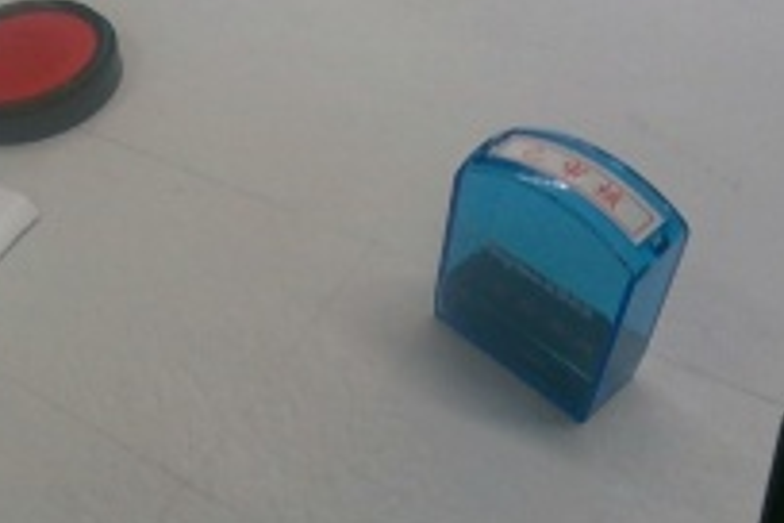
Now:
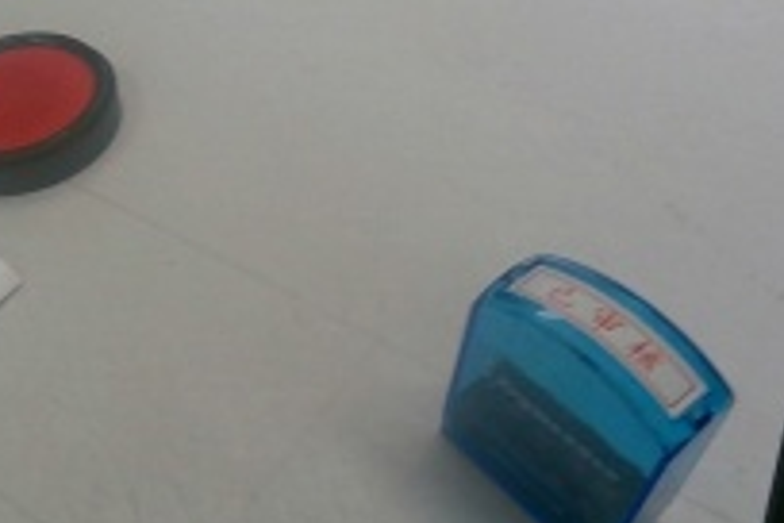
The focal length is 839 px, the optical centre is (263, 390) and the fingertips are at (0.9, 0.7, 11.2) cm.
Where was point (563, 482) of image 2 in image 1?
[545, 336]
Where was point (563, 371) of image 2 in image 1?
[538, 220]
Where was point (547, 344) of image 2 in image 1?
[523, 194]
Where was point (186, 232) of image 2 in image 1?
[190, 164]
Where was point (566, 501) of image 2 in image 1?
[548, 355]
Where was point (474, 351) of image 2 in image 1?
[460, 218]
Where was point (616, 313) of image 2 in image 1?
[582, 163]
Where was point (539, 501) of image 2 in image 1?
[525, 361]
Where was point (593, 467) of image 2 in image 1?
[571, 315]
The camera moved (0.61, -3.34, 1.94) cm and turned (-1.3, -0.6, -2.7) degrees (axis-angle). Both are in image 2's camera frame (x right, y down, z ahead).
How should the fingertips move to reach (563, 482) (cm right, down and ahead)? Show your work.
In image 1: (545, 336)
Lens distortion: small
Without the rotation = (545, 336) rotated by (1.3, 0.6, 2.7) degrees = (558, 330)
Shift in y = 330 − 482 = -152 px
Pixels from centre = 330 − 390 = -60 px
Depth = (focal length × move down − pixels from centre × move ahead) / shift = (839 × (-3.34) − (-60) × 1.94) / (-152) = (-2802.26 − (-116.4)) / (-152) = -2685.86 / (-152) = 17.7 cm
Right of the camera = (x − centre x) × depth / focal length = (563 − 263) × 17.7 / 839 = 6.3 cm
Down from the camera = (y − centre y) × depth / focal length = (482 − 390) × 17.7 / 839 = 1.9 cm
From the fingertips = (right, down, depth) − fingertips = (6.3, 1.9, 17.7) − (0.9, 0.7, 11.2) = (5.4, 1.2, 6.5) cm
If I closed now, would that point be between the fingertips? no
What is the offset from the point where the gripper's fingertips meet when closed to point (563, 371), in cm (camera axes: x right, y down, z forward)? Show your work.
In image 1: (538, 220)
Lens distortion: small
Without the rotation = (538, 220) rotated by (1.3, 0.6, 2.7) degrees = (557, 213)
Shift in y = 213 − 371 = -158 px
Pixels from centre = 213 − 390 = -177 px
Depth = (focal length × move down − pixels from centre × move ahead) / shift = (839 × (-3.34) − (-177) × 1.94) / (-158) = (-2802.26 − (-343.38)) / (-158) = -2458.88 / (-158) = 15.6 cm
Right of the camera = (x − centre x) × depth / focal length = (563 − 263) × 15.6 / 839 = 5.6 cm
Down from the camera = (y − centre y) × depth / focal length = (371 − 390) × 15.6 / 839 = -0.4 cm
From the fingertips = (right, down, depth) − fingertips = (5.6, -0.4, 15.6) − (0.9, 0.7, 11.2) = (4.7, -1.1, 4.4) cm
If I closed now, would that point be between the fingertips? no
